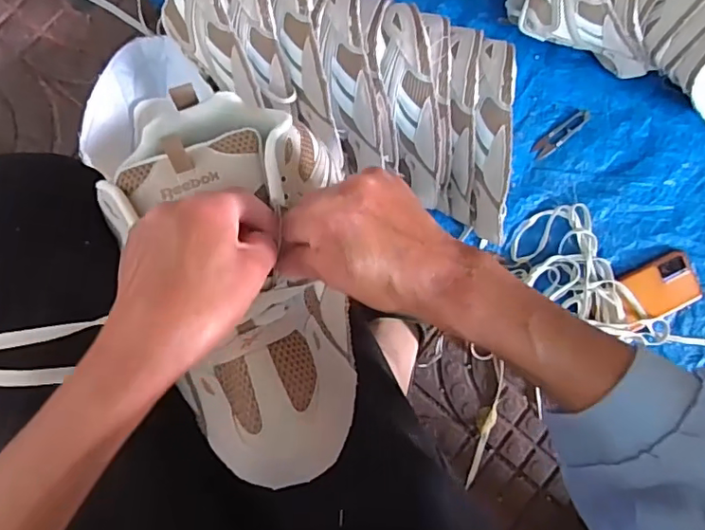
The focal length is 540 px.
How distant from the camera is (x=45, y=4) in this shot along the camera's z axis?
0.65 metres

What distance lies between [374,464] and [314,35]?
416 mm

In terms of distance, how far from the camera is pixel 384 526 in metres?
0.38

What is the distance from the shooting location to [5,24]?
646 mm

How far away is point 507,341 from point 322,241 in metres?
0.11

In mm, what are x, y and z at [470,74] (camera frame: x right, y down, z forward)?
(129, -209, 569)

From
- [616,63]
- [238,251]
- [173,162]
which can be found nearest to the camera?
[238,251]

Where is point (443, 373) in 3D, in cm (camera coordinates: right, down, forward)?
(12.3, 14.2, 73.7)

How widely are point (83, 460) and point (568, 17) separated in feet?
2.22

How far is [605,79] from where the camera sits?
2.463ft

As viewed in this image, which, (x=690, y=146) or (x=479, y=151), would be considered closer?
(x=479, y=151)

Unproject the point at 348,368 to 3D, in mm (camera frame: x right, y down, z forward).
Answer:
(-2, 65, 354)

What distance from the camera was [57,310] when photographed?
30.7 centimetres

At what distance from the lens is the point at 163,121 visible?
1.118 feet

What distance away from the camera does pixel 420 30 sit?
0.56 m

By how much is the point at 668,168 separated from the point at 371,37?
0.49 m

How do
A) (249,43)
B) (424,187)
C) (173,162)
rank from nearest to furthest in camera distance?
(173,162)
(249,43)
(424,187)

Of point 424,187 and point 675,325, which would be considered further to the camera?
point 675,325

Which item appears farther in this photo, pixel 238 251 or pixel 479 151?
pixel 479 151

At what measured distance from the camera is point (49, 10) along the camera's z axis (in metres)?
0.65

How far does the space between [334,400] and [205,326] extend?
125 mm

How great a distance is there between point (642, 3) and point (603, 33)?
0.168ft

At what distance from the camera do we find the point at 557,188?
2.434 feet
